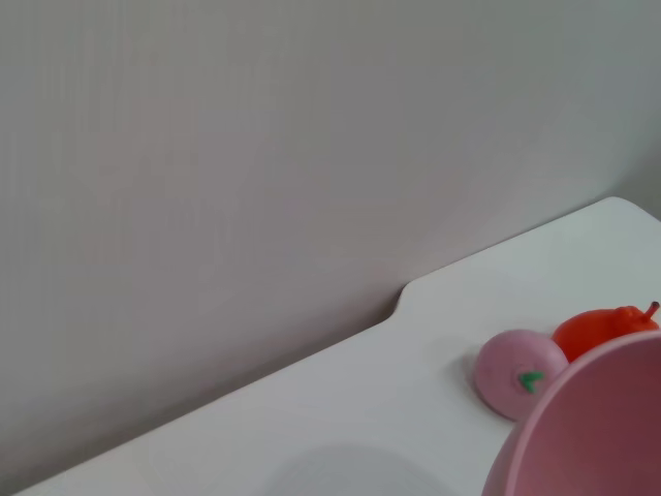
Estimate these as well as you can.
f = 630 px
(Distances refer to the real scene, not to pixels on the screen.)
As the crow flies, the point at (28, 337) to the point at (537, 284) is 0.438 metres.
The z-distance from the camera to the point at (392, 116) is 0.365 metres.
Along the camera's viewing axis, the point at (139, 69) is 0.241 metres out.
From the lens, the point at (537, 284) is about 0.579 metres away.
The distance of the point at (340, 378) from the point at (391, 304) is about 0.120 metres.
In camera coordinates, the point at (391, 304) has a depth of 0.538 metres.
